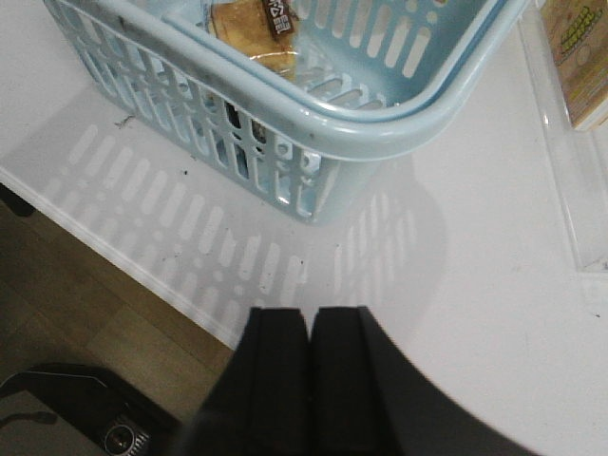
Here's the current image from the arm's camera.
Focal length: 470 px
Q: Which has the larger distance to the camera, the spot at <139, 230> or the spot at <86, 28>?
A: the spot at <139, 230>
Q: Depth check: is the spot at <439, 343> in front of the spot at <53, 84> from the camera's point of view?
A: yes
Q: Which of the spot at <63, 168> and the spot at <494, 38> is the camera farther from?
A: the spot at <63, 168>
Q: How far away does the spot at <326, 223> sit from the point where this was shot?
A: ~38.9 centimetres
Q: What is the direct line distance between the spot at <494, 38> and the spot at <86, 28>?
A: ~25.2 centimetres
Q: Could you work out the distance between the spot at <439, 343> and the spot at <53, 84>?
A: ~40.2 centimetres
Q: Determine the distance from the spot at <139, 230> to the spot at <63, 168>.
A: ~8.7 centimetres
